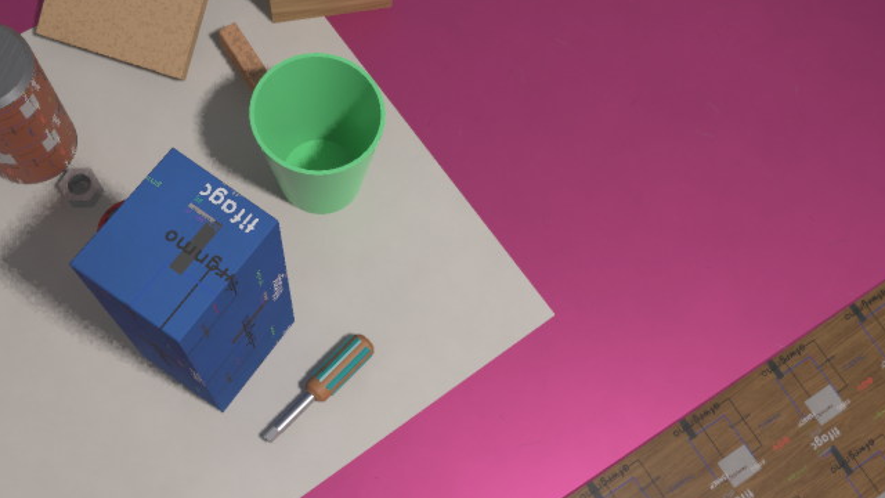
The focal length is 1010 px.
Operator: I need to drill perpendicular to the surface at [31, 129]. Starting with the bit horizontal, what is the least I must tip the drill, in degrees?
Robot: 0°
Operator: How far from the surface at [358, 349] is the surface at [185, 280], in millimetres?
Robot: 210 mm
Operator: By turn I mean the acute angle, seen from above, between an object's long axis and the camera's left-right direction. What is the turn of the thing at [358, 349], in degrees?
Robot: 47°
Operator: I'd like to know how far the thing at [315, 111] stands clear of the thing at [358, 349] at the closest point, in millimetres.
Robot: 97 mm
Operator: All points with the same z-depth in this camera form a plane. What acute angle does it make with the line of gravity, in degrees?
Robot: 70°
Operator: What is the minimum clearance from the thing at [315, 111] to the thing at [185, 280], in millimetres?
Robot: 59 mm
